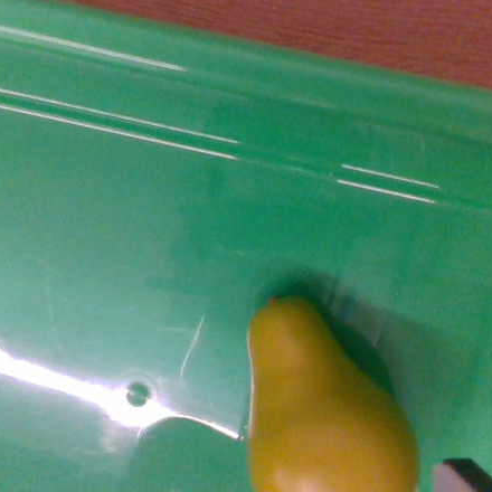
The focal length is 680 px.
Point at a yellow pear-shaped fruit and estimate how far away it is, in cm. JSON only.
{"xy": [328, 431], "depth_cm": 24.5}
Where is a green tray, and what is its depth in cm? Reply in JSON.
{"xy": [87, 185], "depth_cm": 30.1}
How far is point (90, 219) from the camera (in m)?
0.303
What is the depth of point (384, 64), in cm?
28.3
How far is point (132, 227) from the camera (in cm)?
30.2
